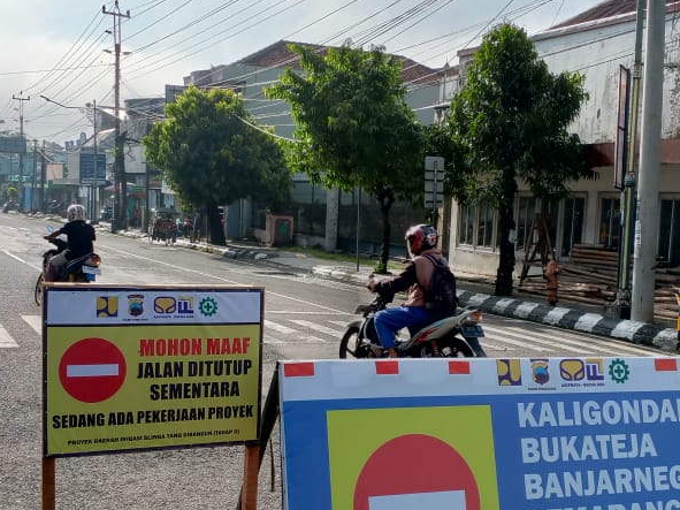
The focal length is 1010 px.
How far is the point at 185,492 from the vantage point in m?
6.50

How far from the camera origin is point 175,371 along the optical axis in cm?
455

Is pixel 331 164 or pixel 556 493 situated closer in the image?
pixel 556 493

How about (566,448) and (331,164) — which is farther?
(331,164)

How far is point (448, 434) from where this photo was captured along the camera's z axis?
453 centimetres

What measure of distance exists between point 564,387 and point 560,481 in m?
0.46

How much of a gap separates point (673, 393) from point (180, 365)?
8.10 feet

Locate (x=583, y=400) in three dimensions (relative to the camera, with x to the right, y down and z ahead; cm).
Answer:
(119, 71, 484)

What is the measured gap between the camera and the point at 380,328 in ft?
32.0

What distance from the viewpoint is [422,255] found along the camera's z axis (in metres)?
9.61

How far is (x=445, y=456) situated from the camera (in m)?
4.49

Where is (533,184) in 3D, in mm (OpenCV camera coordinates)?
(4464, -1615, 23117)

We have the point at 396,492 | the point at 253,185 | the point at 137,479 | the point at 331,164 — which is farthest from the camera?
the point at 253,185

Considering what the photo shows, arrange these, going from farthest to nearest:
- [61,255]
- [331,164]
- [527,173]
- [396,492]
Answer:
1. [331,164]
2. [527,173]
3. [61,255]
4. [396,492]

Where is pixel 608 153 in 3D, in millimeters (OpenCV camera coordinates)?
(6008, -2265, 22394)

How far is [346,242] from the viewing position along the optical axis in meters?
43.5

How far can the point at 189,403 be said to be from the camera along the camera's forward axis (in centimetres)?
458

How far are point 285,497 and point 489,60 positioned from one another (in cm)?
1987

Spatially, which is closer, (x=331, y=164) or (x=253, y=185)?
(x=331, y=164)

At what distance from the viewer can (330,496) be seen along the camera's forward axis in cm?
423

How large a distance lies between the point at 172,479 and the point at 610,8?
29.8 m

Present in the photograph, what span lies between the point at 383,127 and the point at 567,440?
74.4ft

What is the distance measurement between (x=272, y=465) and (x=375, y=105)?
21.5 meters
